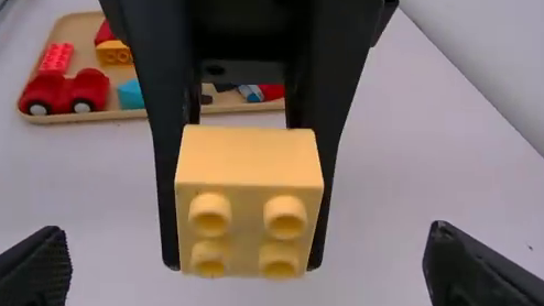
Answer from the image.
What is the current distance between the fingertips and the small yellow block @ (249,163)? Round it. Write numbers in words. two centimetres
